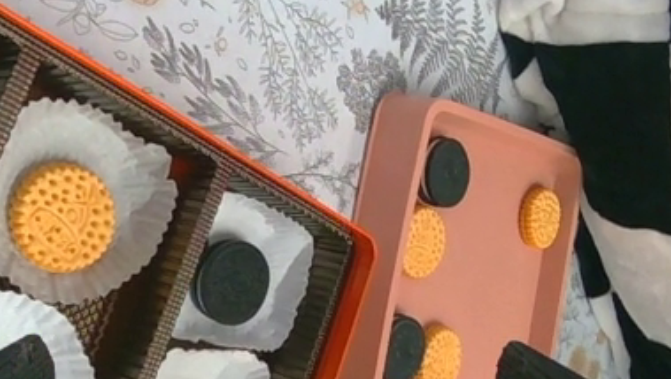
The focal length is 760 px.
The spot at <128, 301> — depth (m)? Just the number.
0.347
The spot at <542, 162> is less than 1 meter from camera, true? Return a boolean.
true
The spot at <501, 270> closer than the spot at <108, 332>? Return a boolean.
false
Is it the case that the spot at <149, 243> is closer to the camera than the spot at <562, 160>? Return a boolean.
true
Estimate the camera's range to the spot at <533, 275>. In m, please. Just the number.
0.629
